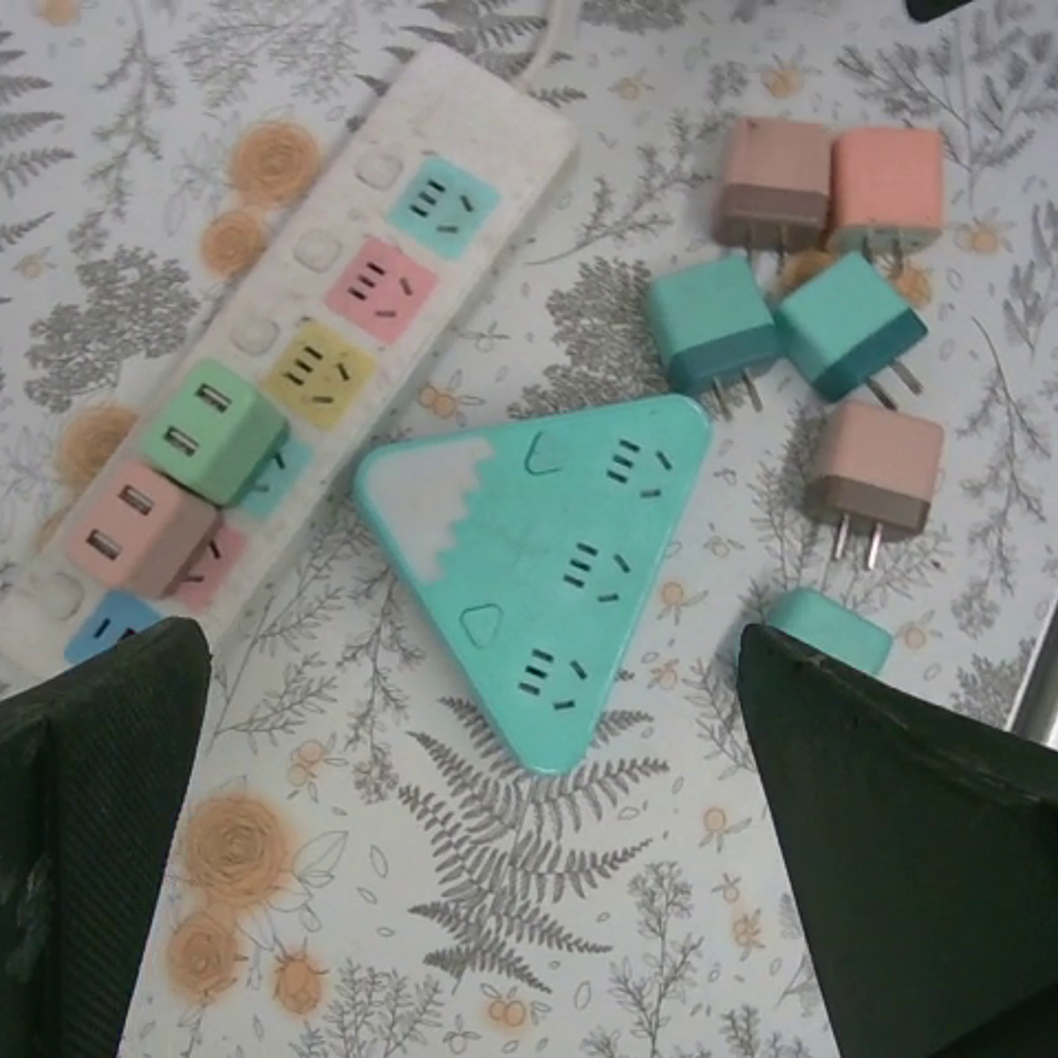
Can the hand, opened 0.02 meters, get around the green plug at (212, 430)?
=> Nope
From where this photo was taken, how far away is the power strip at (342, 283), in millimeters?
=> 339
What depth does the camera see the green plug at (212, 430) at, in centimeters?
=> 28.6
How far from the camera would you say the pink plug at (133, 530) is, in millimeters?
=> 282
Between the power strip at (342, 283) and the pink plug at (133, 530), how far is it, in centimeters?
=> 12.8
